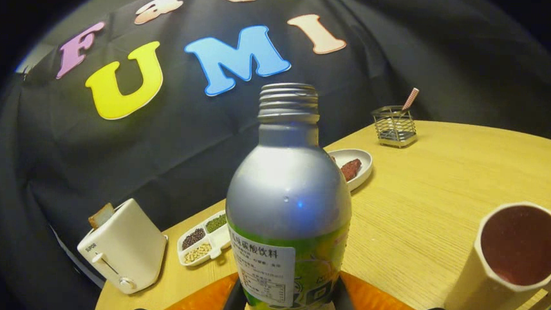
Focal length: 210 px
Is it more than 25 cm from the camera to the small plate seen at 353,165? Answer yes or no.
yes
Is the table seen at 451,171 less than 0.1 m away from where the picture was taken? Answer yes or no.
no
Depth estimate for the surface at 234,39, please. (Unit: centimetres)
about 63.9 cm
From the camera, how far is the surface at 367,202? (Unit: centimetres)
about 31.8 cm
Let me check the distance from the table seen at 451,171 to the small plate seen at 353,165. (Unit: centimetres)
about 21.0 cm
